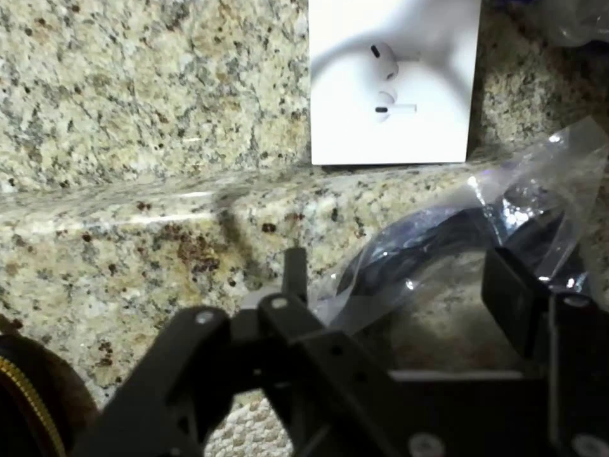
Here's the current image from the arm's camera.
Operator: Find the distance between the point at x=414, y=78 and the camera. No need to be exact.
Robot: 285 millimeters
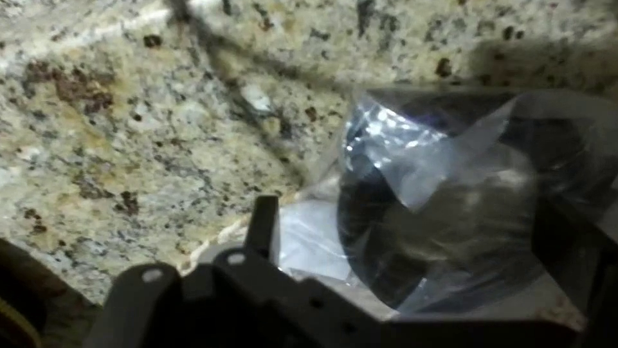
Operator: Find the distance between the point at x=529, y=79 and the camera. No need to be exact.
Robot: 221 millimeters
